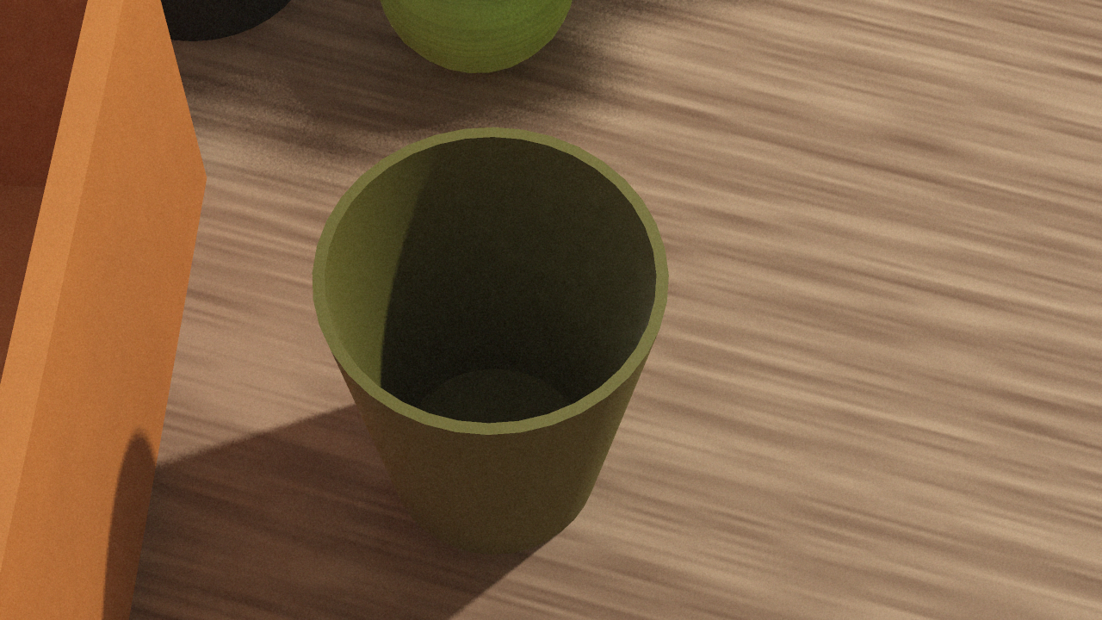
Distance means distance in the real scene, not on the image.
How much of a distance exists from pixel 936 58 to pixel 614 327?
186 millimetres

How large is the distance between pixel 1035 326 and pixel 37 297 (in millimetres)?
300

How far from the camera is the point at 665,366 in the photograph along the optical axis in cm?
55.4

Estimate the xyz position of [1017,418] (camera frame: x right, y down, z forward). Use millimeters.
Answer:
(138, 32, 547)

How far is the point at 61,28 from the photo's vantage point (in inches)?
19.92

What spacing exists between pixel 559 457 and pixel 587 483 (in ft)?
0.158

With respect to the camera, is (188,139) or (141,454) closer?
(141,454)

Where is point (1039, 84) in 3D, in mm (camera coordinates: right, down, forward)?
(161, -74, 608)

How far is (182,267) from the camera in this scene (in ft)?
1.820

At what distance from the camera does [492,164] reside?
474mm

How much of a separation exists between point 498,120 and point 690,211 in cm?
7.0

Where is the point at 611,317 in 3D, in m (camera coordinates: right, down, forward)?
(0.016, 0.002, 0.492)

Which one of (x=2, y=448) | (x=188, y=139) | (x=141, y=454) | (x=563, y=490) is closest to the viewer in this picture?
(x=2, y=448)

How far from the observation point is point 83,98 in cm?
45.2

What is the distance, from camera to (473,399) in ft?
1.780

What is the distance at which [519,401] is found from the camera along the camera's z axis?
0.543m

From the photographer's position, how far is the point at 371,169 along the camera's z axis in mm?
460

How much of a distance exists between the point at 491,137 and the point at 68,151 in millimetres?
104

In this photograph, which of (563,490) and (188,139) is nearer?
(563,490)

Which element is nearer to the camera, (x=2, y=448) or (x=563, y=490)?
(x=2, y=448)

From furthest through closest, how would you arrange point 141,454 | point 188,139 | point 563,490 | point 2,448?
point 188,139 > point 141,454 > point 563,490 > point 2,448

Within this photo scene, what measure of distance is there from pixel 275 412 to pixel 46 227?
0.416 feet

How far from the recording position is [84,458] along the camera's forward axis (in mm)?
455
